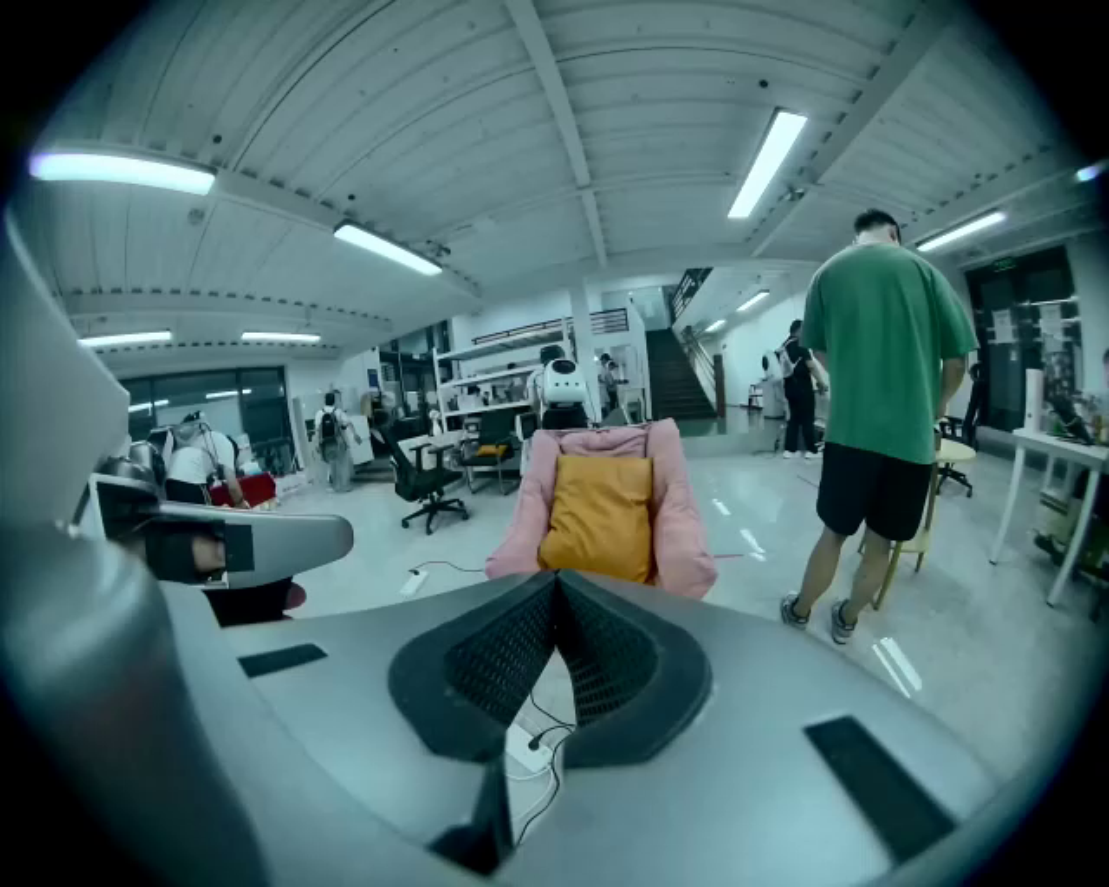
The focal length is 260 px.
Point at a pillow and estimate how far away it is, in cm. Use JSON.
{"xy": [598, 530], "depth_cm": 78.9}
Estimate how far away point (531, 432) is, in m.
2.508
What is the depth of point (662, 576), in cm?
65.0
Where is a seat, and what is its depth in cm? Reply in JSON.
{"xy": [418, 485], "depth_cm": 210.2}
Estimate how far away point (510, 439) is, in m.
3.101
